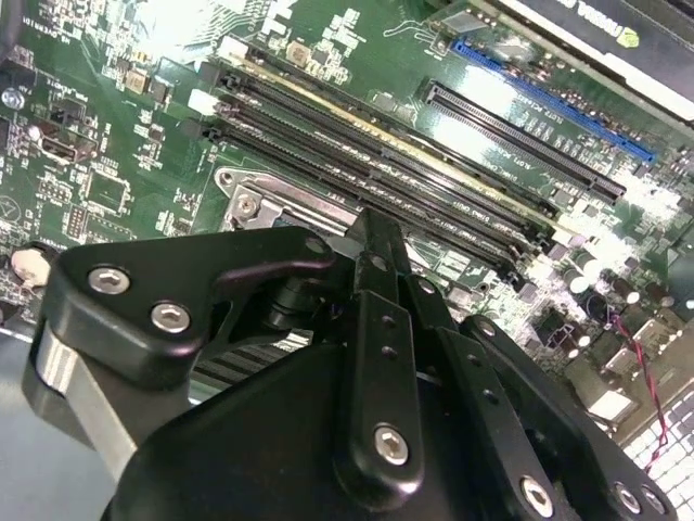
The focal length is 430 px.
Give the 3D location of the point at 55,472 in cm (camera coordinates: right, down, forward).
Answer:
(-16.3, 12.0, 23.8)

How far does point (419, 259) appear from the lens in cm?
19.8

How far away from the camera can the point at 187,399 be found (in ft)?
0.231

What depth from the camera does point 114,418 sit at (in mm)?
62

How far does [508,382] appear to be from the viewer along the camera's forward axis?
0.343 ft

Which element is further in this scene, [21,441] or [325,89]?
[21,441]

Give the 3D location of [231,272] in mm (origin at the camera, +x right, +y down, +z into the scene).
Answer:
(-23, 3, 87)

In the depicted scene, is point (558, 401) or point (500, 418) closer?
point (500, 418)

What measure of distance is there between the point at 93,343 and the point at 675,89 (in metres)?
0.132

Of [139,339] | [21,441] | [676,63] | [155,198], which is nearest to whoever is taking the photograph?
[139,339]

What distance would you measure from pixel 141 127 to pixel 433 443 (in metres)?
0.166

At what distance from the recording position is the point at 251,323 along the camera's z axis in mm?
104

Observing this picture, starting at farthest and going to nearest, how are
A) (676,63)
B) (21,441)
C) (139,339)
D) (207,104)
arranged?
1. (21,441)
2. (207,104)
3. (676,63)
4. (139,339)

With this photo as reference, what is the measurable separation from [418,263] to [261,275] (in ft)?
0.382

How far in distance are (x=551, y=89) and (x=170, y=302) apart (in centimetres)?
13.1

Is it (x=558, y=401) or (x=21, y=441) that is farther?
(x=21, y=441)

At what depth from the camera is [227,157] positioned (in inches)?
7.11

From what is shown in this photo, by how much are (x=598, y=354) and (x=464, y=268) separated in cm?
8.3

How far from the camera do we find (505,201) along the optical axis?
0.184 metres

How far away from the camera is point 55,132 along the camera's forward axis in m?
0.171

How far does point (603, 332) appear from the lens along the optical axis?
0.215 metres

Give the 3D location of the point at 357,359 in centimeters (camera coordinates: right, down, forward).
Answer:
(0.2, 1.8, 7.8)
